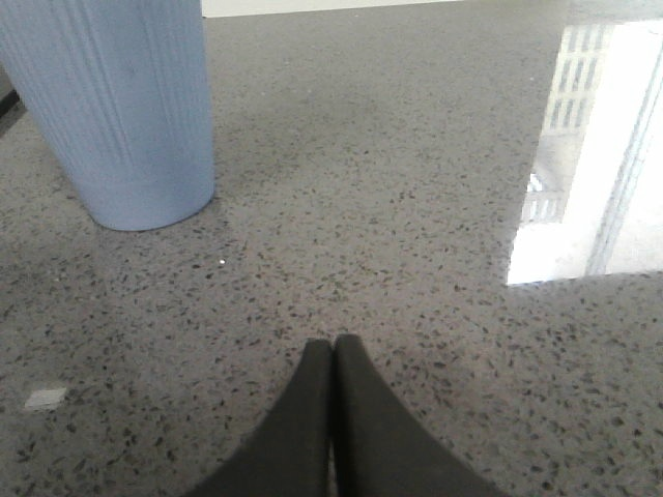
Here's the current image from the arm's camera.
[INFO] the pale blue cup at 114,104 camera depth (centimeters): 17.8
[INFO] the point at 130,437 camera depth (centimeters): 14.1
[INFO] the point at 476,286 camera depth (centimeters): 18.4
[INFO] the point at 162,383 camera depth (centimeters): 15.4
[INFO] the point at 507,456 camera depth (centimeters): 13.3
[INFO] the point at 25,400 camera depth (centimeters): 15.1
